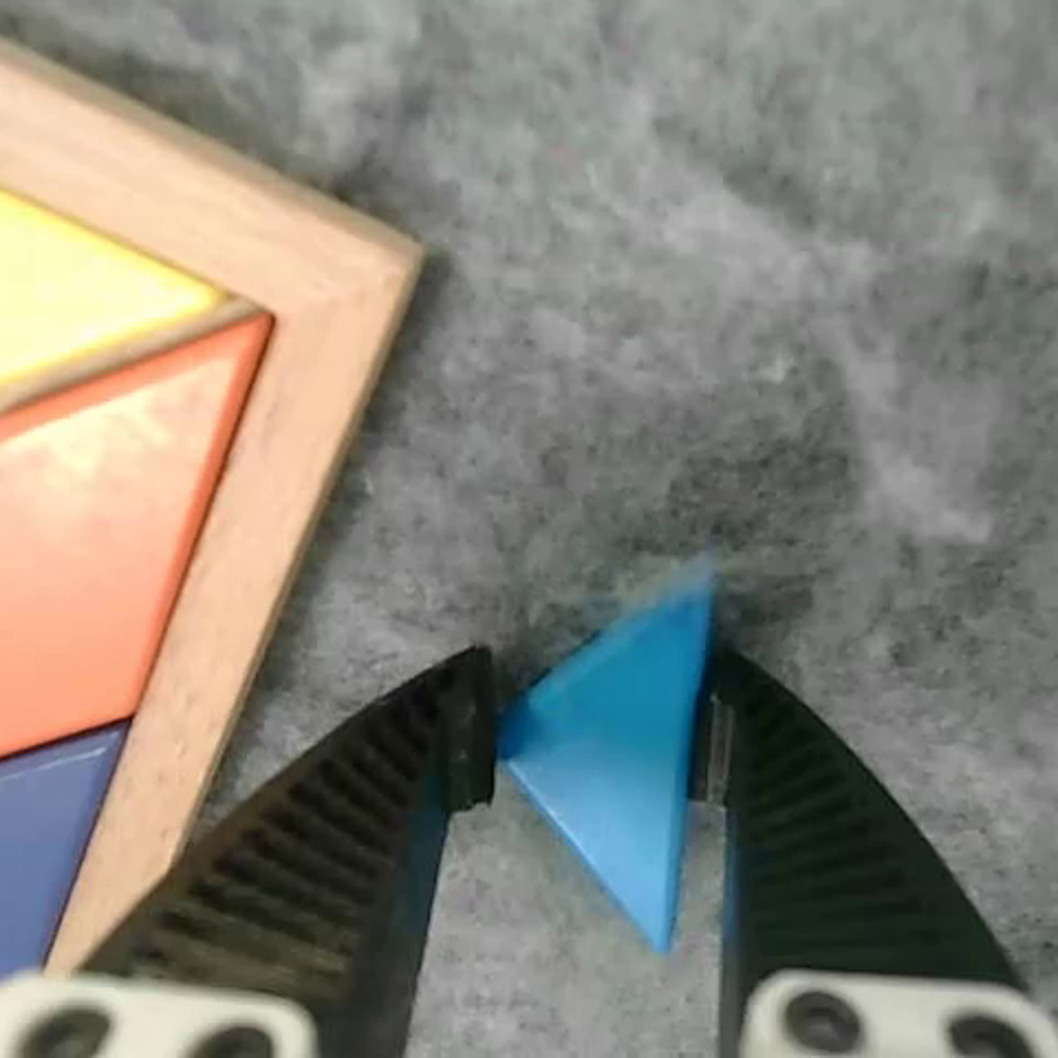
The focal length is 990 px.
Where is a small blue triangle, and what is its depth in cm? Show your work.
Pixel: (596, 739)
Endpoints: (501, 738), (689, 761)
Apparent size = sqrt((689 - 501)^2 + (761 - 738)^2) = 189 px
True size ≈ 2.2 cm
Depth = focal length * true size / apparent size = 990 * 2.2 / 189 = 11.5 cm
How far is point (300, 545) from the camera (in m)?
0.105
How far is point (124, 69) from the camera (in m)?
0.093
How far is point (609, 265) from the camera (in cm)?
10.0
